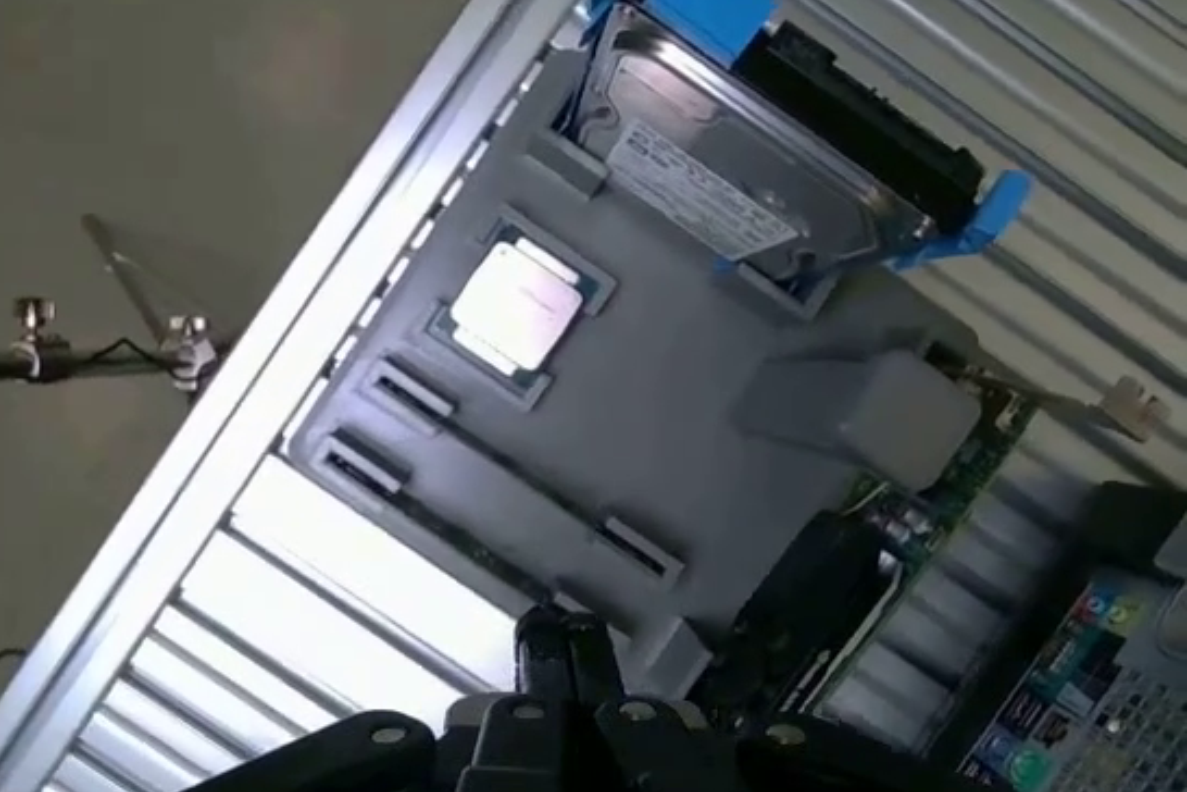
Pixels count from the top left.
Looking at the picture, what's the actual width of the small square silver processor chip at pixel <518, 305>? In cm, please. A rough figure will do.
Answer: 4 centimeters.
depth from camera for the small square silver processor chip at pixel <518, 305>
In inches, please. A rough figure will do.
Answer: 13 inches.
